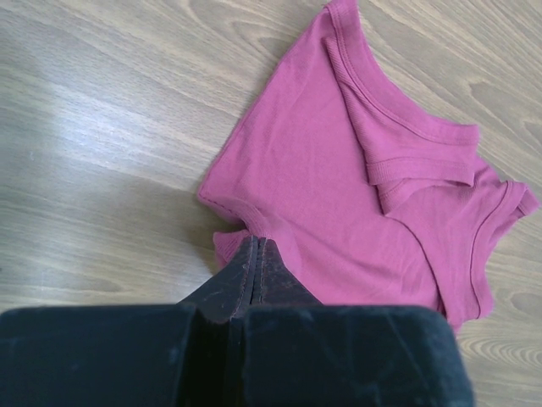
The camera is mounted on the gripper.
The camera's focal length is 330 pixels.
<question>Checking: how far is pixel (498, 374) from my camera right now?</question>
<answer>42.8 cm</answer>
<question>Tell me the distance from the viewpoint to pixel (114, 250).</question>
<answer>23.3 cm</answer>
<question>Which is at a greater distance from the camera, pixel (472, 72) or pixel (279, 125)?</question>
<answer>pixel (472, 72)</answer>
